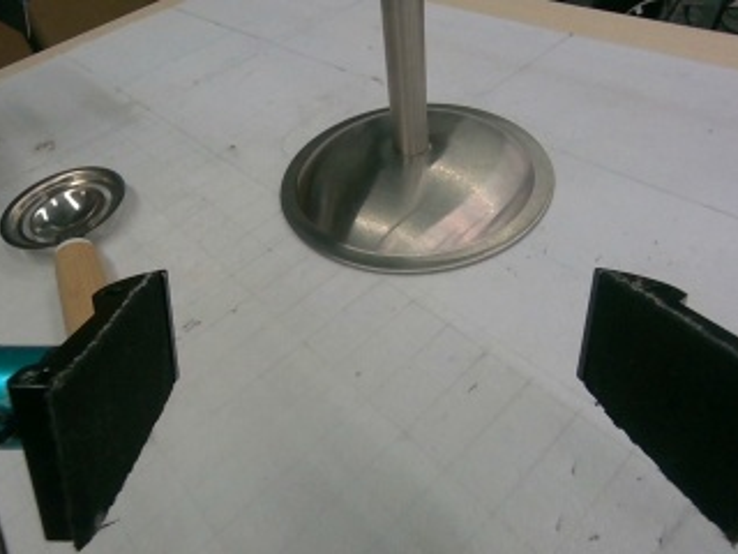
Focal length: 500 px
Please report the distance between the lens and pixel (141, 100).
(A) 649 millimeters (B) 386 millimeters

(B) 386 millimeters

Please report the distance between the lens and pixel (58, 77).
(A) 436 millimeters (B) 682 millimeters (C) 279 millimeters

(A) 436 millimeters

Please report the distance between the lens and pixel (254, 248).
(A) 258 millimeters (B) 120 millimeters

(A) 258 millimeters

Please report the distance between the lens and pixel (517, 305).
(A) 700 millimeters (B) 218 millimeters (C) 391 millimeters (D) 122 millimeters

(B) 218 millimeters

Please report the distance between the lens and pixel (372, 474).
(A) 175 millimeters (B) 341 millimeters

(A) 175 millimeters

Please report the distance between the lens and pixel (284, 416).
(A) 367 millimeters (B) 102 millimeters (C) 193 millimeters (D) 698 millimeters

(C) 193 millimeters

